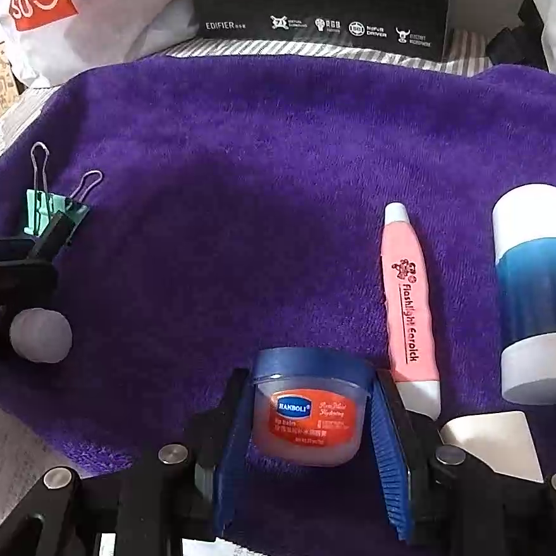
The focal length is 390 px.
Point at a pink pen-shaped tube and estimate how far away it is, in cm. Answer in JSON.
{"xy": [404, 272], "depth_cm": 13.8}
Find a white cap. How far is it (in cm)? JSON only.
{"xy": [531, 212], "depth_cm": 12.2}
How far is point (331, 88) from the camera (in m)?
0.19
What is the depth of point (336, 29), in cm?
25.0
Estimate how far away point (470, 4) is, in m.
0.26
